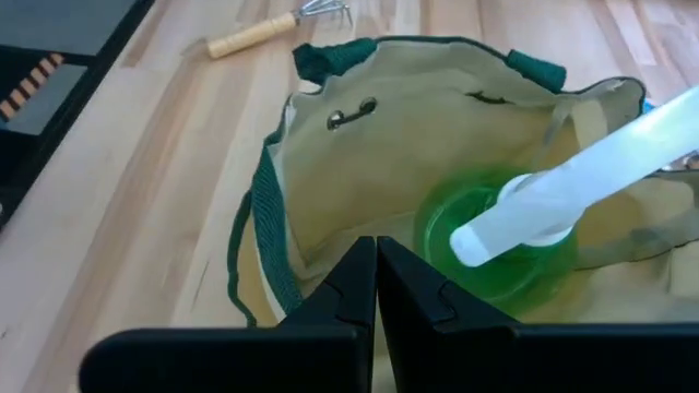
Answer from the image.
**In terms of the image's left and right, which way does the handle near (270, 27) go to reach the bag near (430, 107)?**
right

**To reach the bag near (430, 107), which is stationary, would the handle move closer to the camera or farther from the camera?**
closer

**robot gripper, reach the handle: which vertical image direction?**
up

**If someone slid the handle over to the bag near (430, 107), would it travel up or down in the frame?**
down

